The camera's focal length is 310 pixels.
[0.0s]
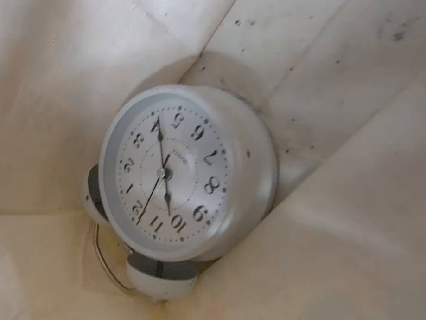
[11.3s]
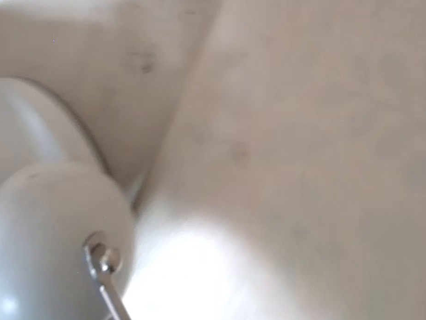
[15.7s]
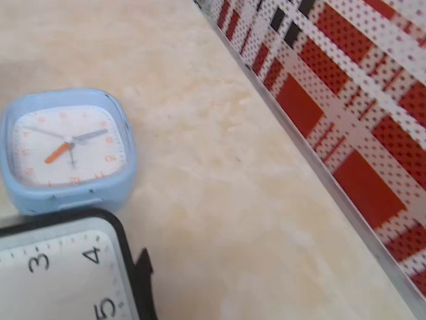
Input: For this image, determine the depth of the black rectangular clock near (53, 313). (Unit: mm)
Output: Approximately 137 millimetres.
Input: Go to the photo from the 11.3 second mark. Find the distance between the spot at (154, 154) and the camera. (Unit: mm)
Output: It's about 159 millimetres away.
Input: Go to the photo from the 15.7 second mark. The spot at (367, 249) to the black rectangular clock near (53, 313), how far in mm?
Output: Best guess: 234 millimetres.
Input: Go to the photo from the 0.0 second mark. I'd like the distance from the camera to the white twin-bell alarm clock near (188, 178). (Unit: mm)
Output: That's 195 millimetres.
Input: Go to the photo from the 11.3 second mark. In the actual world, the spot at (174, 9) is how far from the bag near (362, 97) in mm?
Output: The distance is about 90 millimetres.
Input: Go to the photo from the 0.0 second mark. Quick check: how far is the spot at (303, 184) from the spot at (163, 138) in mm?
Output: It comes to 89 millimetres.
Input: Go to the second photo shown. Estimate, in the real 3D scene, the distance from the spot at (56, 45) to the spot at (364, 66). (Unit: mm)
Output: Roughly 144 millimetres.
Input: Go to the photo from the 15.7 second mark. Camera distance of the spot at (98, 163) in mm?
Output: The spot at (98, 163) sits about 205 millimetres away.
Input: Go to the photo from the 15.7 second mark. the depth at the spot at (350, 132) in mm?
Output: Approximately 347 millimetres.
